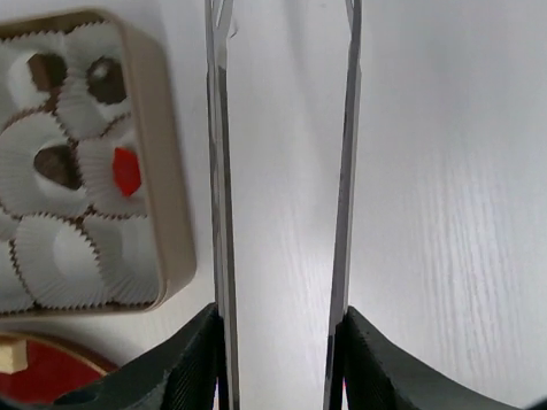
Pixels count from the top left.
How close are the fingertips to the dark chocolate @ column 48, row 68, distance-wise? [mm]
258
The red plate @ column 61, row 366 — how far ahead of the fingertips along the approach axis? [mm]
85
Gripper needs to go left or right to reach the red plate @ column 61, row 366?
left
